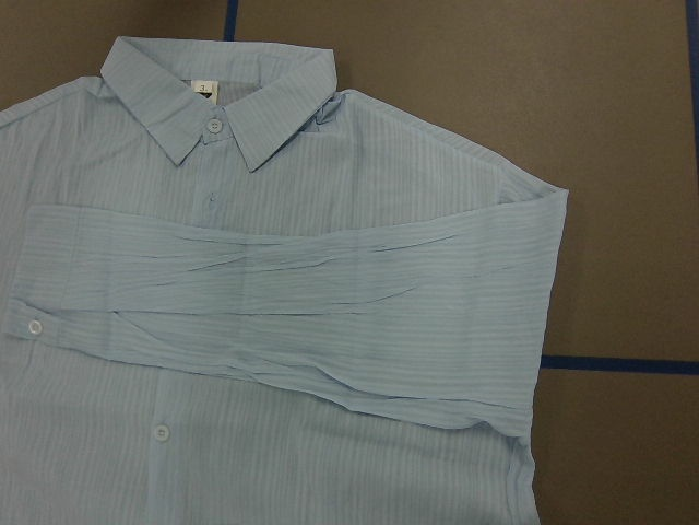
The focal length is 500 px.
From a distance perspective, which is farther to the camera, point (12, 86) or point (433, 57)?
point (12, 86)

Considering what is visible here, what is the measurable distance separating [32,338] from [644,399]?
0.484 meters

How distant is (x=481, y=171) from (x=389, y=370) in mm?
176

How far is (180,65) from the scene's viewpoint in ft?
1.489

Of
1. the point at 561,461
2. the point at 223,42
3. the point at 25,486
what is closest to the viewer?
the point at 561,461

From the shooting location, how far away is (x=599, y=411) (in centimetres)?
37.1

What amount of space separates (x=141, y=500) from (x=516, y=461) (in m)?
0.282

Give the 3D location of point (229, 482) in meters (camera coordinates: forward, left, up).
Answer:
(0.380, 0.091, -0.167)

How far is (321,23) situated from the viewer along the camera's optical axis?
0.452 m

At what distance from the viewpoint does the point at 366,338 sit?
0.394 m

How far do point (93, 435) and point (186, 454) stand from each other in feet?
0.254

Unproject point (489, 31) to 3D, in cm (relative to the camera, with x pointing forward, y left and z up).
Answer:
(43.7, -12.0, 19.9)

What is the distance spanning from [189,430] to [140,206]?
0.628ft

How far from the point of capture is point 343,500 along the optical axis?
36.9 cm

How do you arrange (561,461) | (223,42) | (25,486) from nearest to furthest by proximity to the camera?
(561,461) → (25,486) → (223,42)

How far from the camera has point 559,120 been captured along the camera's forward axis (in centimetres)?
41.6

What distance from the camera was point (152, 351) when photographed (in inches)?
15.94

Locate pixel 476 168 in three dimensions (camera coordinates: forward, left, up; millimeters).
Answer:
(413, -103, 75)

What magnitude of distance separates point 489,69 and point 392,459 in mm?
327

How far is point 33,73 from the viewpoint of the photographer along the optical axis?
0.469 m

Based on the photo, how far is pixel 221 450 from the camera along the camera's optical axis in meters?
0.384

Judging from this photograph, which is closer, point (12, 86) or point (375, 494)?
point (375, 494)

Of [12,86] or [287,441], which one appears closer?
[287,441]
